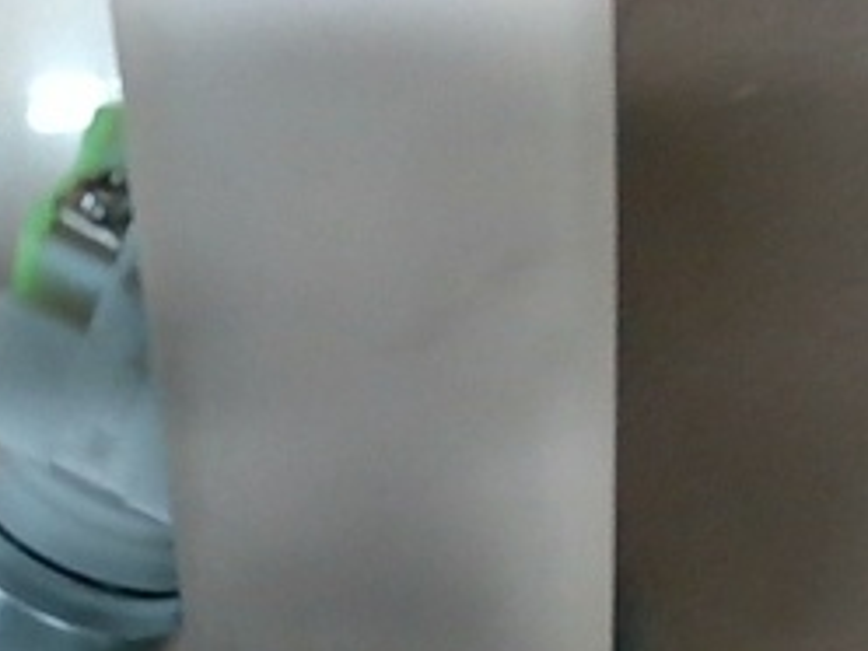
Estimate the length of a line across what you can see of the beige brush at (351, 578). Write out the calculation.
Real size ≈ 3.7 cm
Opposite edges: (179, 581), (609, 574)
Size in the image = sqrt((609 - 179)^2 + (581 - 574)^2) = 430 px
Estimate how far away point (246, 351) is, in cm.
10.6
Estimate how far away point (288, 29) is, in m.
0.096
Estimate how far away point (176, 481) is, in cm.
11.6
